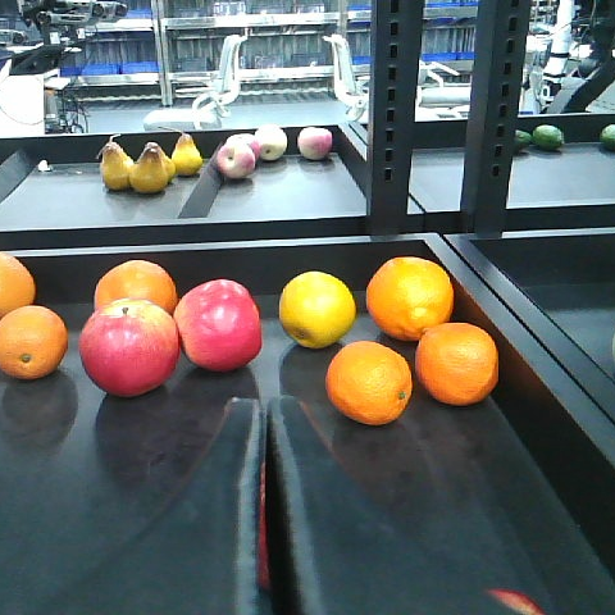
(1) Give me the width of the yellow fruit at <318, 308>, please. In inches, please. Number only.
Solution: 3.2
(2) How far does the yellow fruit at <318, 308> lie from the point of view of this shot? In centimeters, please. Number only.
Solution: 66.7
